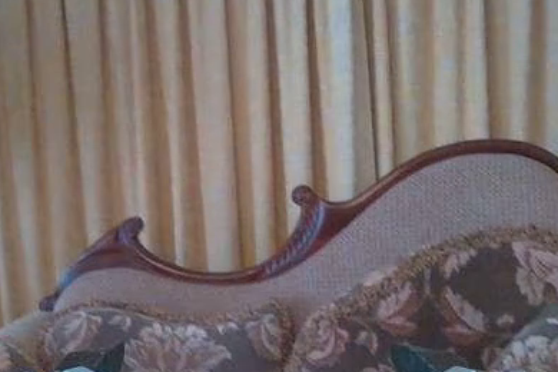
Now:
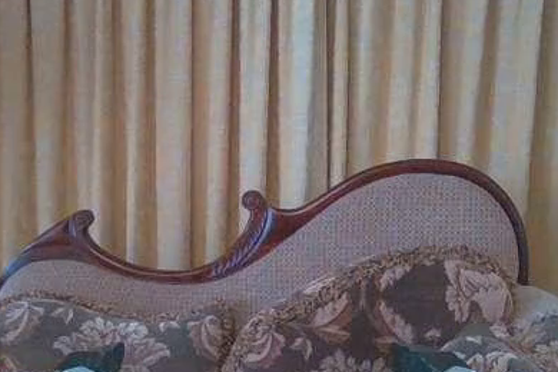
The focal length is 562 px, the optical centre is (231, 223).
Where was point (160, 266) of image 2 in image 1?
[212, 269]
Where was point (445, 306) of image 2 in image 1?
[517, 290]
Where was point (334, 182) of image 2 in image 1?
[384, 171]
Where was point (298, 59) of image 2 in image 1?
[337, 49]
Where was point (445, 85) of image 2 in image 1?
[493, 62]
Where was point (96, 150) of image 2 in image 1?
[140, 158]
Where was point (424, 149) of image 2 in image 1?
[475, 130]
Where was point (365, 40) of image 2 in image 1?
[405, 24]
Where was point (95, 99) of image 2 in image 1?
[135, 107]
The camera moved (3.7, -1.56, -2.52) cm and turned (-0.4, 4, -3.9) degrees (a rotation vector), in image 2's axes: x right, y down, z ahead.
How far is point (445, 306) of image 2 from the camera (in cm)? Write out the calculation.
In image 1: (517, 290)
Lens distortion: small
Without the rotation = (517, 290) rotated by (0.4, -4, 3.9) degrees = (464, 301)
Disparity in x = 464 - 445 = 19 px
Pixels from centre = 464 - 231 = 233 px
Depth = (focal length * move right - pixels from centre * move ahead) / disparity = (562 * 3.7 - 233 * (-2.52)) / 19 = (2079.4 - (-587.16)) / 19 = 2666.56 / 19 = 140.3 cm
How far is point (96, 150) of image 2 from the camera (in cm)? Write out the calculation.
In image 1: (140, 158)
Lens distortion: small
Without the rotation = (140, 158) rotated by (0.4, -4, 3.9) degrees = (104, 146)
Disparity in x = 104 - 96 = 8 px, too small to triangulate
Depth: about 231.9 cm
